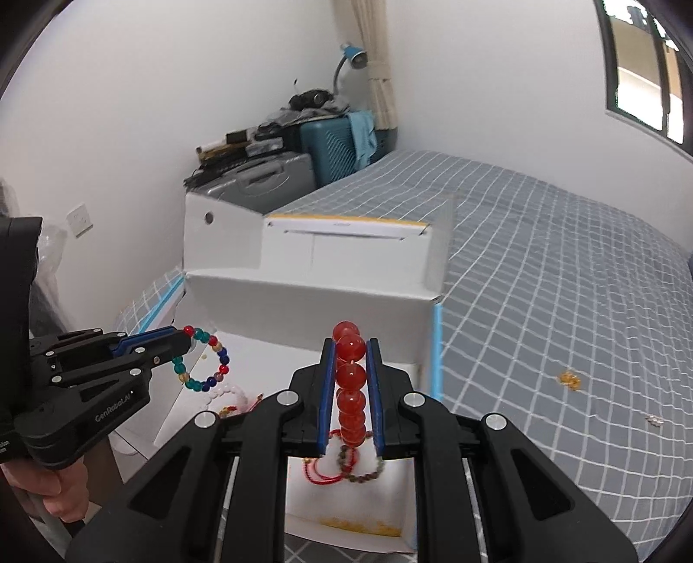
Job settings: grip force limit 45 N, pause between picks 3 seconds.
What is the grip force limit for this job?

The grip force limit is 45 N.

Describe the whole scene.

Two black grippers are handling beaded bracelets over an open white box, which has more bracelets inside. The box sits on a grey surface covered in a pattern of white lines, with a couple of small items lying to the right. Behind it are white walls, a window, a curtain and a pile of cases and other belongings.

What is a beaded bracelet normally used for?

It is worn around the wrist as jewellery.

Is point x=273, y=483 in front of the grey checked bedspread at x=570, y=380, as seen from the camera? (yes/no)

Yes.

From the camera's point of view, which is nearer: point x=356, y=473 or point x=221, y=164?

Point x=356, y=473.

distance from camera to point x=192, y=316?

About 34.3 cm.

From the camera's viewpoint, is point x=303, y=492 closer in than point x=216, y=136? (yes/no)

Yes.

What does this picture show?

A black gripper holds a bracelet of red beads above an open white box, while another gripper on the left holds a multicoloured beaded bracelet.

